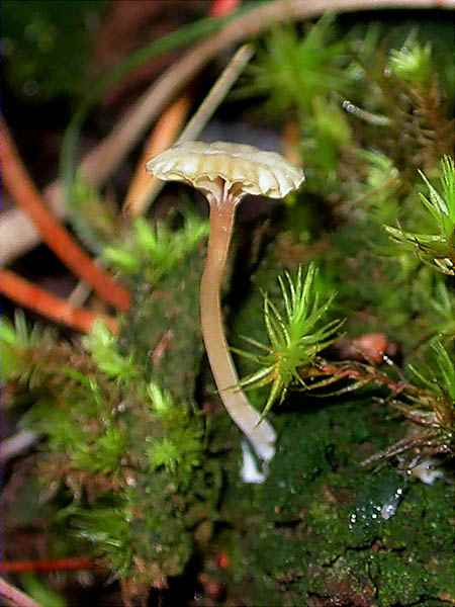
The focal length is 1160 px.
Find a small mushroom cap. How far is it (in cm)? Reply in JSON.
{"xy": [228, 168], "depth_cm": 9.8}
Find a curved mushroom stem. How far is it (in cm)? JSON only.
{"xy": [216, 330], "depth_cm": 10.6}
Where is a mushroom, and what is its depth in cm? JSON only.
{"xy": [222, 199], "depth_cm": 10.3}
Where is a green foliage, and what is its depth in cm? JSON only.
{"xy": [290, 336], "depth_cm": 10.6}
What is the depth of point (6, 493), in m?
0.13
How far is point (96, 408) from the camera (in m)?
0.12
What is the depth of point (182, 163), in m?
0.10
